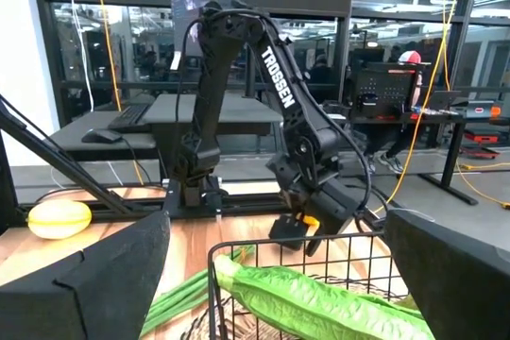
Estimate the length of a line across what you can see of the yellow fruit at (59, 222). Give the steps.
Physical size ≈ 7.0 cm
Opposite edges: (59, 199), (59, 238)
Size in pixels = 238 − 199 = 39 px
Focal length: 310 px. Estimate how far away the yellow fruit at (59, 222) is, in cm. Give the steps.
Distance from the camera = focal length × physical size / size in pixels = 310 × 7.0 / 39 = 55.6 cm
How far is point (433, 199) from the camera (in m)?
2.659
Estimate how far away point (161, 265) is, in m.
0.098
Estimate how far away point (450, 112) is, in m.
2.383
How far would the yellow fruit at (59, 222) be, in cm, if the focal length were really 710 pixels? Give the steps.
Distance from the camera = focal length × physical size / size in pixels = 710 × 7.0 / 39 = 127.4 cm
